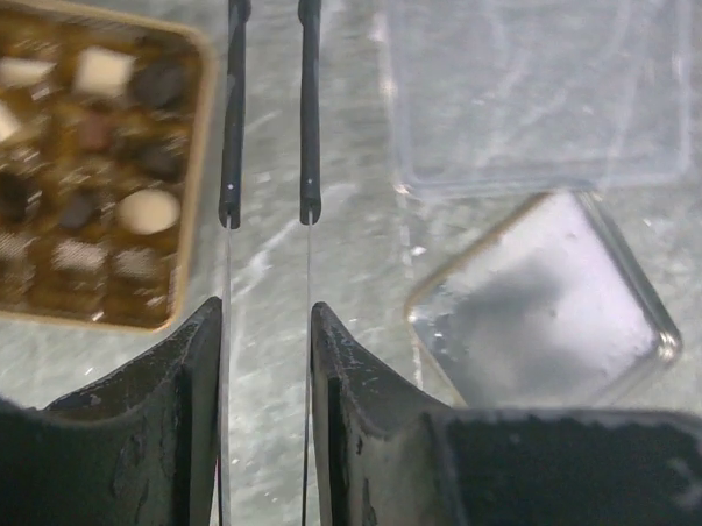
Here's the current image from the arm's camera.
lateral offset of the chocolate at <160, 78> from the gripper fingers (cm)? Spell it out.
Seven centimetres to the left.
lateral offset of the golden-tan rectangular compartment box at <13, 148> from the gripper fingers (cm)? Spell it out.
Fifteen centimetres to the left.
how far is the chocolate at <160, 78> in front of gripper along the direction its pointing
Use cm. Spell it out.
Nineteen centimetres.
